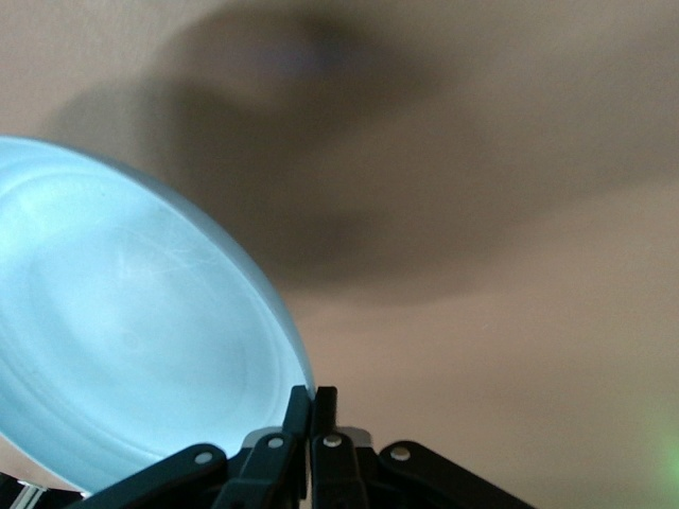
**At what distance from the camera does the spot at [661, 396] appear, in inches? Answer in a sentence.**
The spot at [661, 396] sits 11.4 in from the camera.

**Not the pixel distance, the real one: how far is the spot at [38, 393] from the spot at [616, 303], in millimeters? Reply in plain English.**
Straight-line distance, the spot at [38, 393] to the spot at [616, 303]: 317 mm.

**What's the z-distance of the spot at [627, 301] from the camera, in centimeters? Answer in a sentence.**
From the viewpoint of this photo, the spot at [627, 301] is 23.9 cm away.

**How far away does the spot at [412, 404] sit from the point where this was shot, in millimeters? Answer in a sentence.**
The z-distance from the camera to the spot at [412, 404] is 370 mm.

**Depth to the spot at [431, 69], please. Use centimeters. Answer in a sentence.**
In camera coordinates, the spot at [431, 69] has a depth of 17.2 cm.

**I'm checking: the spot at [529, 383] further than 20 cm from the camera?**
Yes.

